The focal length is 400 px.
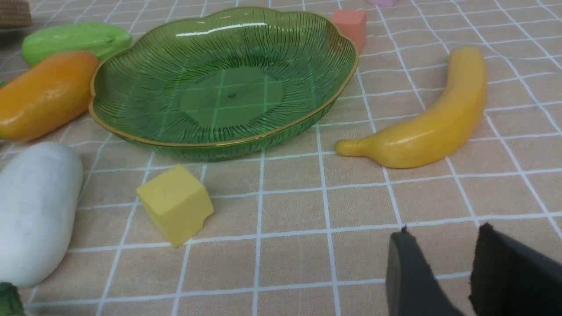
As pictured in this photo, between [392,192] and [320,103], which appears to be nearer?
[392,192]

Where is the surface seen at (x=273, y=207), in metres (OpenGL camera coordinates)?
(-0.012, -0.031, -0.289)

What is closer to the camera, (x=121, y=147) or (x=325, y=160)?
(x=325, y=160)

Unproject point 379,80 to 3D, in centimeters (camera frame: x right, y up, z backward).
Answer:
(9.0, 8.4, -39.8)

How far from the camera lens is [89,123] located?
1.281 ft

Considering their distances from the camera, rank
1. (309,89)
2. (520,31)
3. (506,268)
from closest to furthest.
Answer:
1. (506,268)
2. (309,89)
3. (520,31)

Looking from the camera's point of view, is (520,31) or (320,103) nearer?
(320,103)

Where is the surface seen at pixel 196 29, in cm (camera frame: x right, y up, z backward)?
(-10.5, 15.4, -45.2)

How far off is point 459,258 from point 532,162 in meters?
0.110

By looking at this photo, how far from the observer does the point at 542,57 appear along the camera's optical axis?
1.305ft

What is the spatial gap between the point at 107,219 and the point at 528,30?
46.3 cm

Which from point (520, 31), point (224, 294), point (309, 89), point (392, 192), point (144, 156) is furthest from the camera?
point (520, 31)

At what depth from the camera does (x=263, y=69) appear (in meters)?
0.436

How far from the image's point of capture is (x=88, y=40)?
45.4cm

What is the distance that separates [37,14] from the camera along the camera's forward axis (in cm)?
63.9

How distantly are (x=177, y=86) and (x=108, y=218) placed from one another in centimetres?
17.9

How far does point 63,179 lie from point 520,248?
27.9 centimetres

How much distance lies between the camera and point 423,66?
409mm

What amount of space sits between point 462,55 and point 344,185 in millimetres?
179

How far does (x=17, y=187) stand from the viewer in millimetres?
256

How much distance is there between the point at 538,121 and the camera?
328 mm

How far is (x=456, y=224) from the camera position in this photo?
263 millimetres

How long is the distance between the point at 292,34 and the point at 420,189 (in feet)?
0.791
